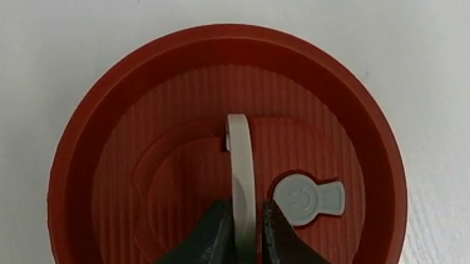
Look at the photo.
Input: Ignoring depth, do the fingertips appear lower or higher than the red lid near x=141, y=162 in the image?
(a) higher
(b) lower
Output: (b)
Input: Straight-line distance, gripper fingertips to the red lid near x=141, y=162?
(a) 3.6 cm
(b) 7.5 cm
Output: (a)
